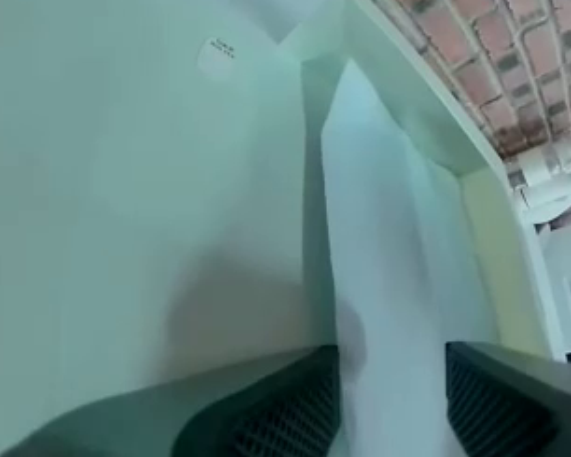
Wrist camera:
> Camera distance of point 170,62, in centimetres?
Its depth is about 10.9 cm.
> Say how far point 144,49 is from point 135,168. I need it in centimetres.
They're about 5.1 cm apart.
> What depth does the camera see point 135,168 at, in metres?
Approximately 0.096 m.
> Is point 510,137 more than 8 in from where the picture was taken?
yes
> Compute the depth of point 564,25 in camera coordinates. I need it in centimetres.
The depth is 19.7 cm.
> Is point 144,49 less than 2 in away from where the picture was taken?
no
